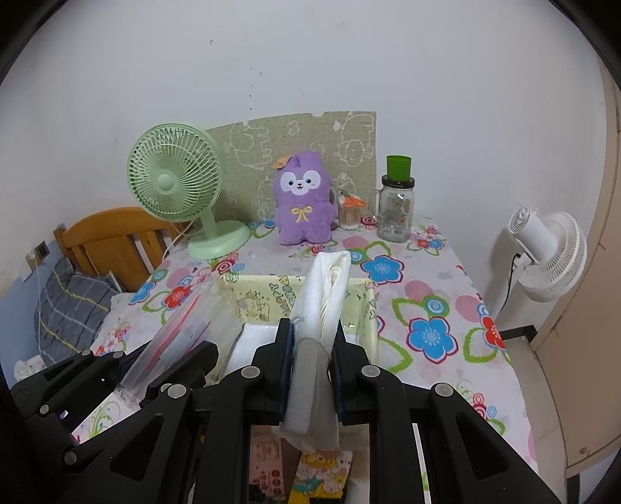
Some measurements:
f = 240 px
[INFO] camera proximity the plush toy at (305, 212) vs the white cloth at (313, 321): The white cloth
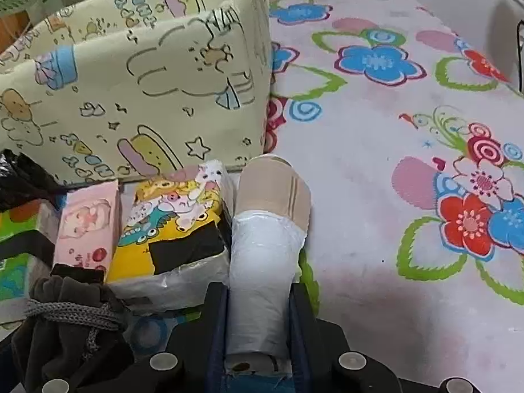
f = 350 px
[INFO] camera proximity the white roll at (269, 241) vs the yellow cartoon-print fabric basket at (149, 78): The white roll
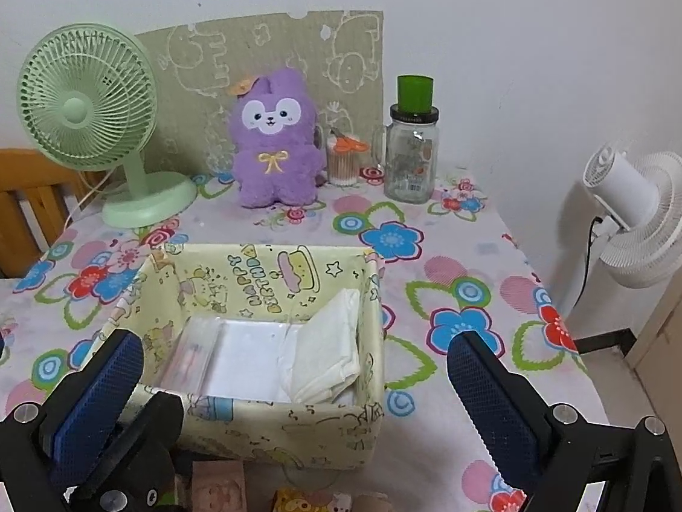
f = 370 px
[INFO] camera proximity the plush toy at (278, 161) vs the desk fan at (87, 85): The desk fan
